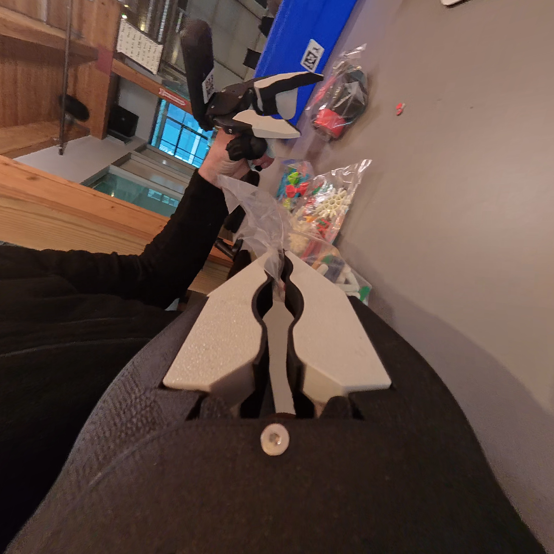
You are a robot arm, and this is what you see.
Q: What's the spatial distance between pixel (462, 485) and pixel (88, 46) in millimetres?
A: 5542
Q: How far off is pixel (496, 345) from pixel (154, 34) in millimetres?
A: 7144
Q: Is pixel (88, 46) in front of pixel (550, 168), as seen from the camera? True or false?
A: false
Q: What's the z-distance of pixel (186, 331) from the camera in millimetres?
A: 79
